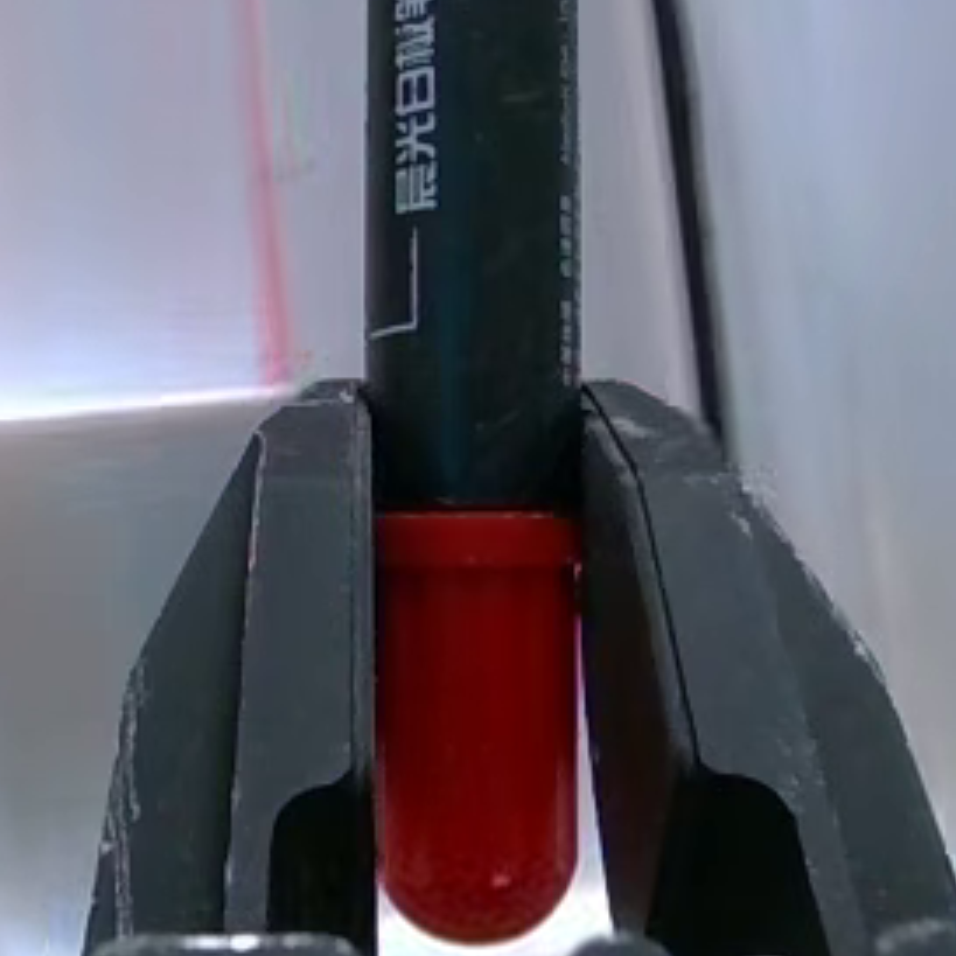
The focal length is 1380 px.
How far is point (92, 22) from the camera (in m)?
0.154
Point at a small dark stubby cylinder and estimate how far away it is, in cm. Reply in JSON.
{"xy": [474, 54], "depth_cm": 10.8}
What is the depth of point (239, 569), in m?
0.093
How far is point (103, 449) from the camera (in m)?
0.147
